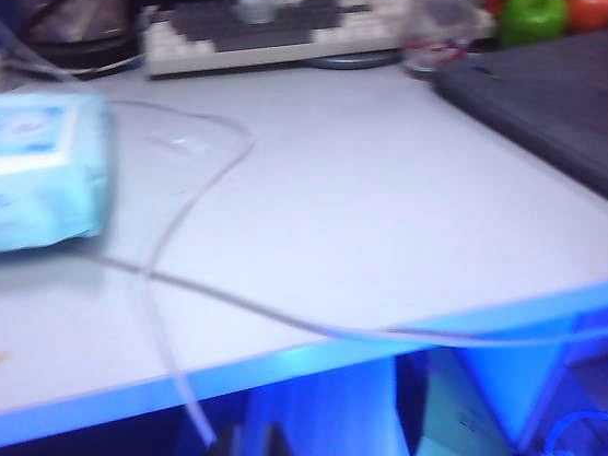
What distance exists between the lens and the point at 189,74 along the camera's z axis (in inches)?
23.67

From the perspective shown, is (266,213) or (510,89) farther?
(510,89)

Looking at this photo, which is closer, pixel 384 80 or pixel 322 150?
pixel 322 150

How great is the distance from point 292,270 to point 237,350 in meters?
0.07

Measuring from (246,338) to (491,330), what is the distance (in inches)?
5.84

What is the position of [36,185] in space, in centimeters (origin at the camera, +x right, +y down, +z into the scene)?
(-16.5, -2.6, 30.7)

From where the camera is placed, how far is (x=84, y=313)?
28.9cm

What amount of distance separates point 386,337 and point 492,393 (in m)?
0.52

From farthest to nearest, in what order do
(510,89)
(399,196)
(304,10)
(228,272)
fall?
(304,10) > (510,89) > (399,196) > (228,272)

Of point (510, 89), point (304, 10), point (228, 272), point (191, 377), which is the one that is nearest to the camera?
point (191, 377)

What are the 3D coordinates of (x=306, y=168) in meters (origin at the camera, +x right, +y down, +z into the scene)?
(0.002, -0.050, 0.421)

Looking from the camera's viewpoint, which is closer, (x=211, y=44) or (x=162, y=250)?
(x=162, y=250)

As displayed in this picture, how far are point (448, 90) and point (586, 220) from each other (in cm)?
22.6

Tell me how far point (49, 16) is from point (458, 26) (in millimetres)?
466

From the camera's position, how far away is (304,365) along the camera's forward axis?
10.84 inches

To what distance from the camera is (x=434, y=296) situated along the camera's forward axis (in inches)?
11.83

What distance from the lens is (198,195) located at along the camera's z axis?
1.277 feet

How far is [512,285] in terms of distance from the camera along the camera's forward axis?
30.8 cm

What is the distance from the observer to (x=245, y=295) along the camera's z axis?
30.1cm

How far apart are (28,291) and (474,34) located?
1.899 ft

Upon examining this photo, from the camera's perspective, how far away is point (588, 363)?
646 mm

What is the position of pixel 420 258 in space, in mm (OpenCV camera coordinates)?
(77, 20, 328)

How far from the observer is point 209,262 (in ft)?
1.07
